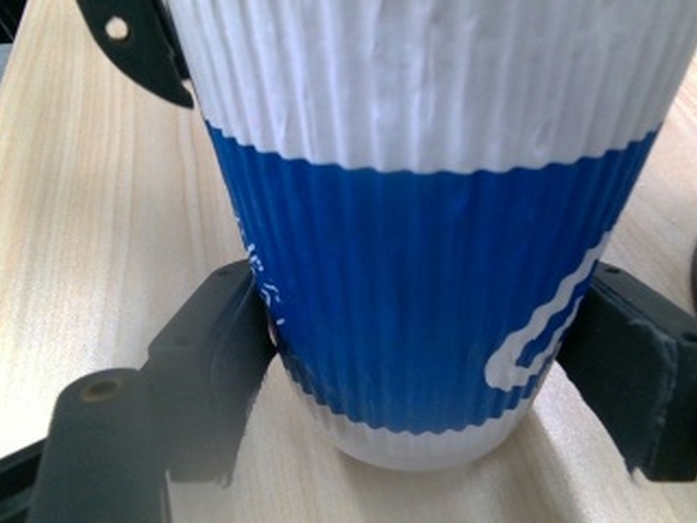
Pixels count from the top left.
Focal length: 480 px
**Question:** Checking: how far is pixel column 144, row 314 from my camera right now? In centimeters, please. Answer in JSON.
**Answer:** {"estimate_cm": 14.2}

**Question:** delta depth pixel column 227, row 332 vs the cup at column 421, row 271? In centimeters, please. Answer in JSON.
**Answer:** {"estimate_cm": 2.1}

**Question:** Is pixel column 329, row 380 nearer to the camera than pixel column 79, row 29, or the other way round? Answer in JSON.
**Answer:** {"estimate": "pixel column 329, row 380"}

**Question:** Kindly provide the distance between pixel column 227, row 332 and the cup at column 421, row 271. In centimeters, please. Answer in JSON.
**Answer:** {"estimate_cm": 3.3}

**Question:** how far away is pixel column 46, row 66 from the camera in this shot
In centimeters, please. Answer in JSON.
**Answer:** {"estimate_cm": 22.5}

